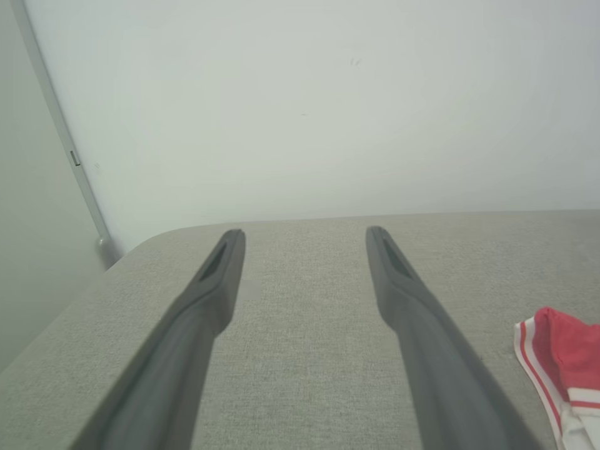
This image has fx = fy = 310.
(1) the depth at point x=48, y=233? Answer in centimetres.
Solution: 68.4
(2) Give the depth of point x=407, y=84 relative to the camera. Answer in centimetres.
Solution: 59.9
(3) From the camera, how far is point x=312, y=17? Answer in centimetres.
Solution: 57.0
